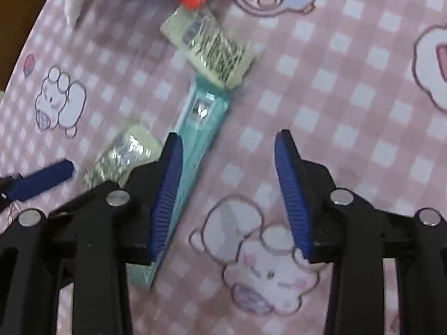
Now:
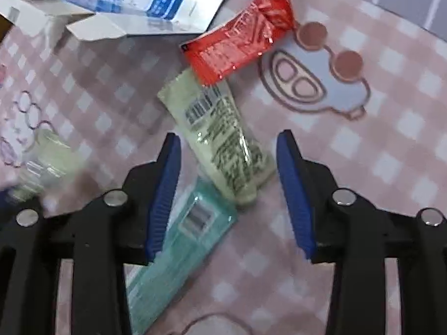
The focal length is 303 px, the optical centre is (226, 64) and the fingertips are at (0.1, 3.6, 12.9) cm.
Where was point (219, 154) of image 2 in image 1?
[209, 57]
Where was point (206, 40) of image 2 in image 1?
out of view
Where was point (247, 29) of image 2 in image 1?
out of view
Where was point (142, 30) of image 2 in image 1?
out of view
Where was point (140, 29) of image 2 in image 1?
out of view
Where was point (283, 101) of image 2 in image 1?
[252, 12]
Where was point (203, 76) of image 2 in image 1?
[190, 5]
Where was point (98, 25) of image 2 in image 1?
out of view
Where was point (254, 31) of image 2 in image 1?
out of view
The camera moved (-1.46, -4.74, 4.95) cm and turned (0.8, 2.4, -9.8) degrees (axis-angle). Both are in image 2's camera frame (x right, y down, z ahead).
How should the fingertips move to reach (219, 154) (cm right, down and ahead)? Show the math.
In image 1: (209, 57)
Lens distortion: small
Corrected for the turn = (209, 57) rotated by (-0.8, -2.4, 9.8) degrees = (197, 57)
Shift in y = 57 - 154 = -97 px
Pixels from centre = 57 - 64 = -7 px
Depth = (focal length · move down - pixels from centre · move ahead) / shift = (303 · (-4.74) - (-7) · 4.95) / (-97) = (-1436.22 - (-34.65)) / (-97) = -1401.57 / (-97) = 14.4 cm
Right of the camera ≈ -0.4 cm
Down from the camera ≈ 4.5 cm
Offset = (right, down, depth) - fingertips = (-0.4, 4.5, 14.4) - (0.1, 3.6, 12.9) = (-0.5, 0.9, 1.5) cm
Would closing now pinch that exact spot? maybe
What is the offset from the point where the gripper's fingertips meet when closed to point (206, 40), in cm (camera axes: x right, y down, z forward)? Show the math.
In image 1: out of view, so can't triangulate
Depth ≈ 16.4 cm
Right of the camera = (x - centre x) · depth / focal length = (206 - 226) · 16.4 / 303 = -1.1 cm
Down from the camera = (y - centre y) · depth / focal length = (40 - 64) · 16.4 / 303 = -1.3 cm
Offset = (right, down, depth) - fingertips = (-1.1, -1.3, 16.4) - (0.1, 3.6, 12.9) = (-1.2, -4.9, 3.5) cm
Would closing now pinch that exact spot? no
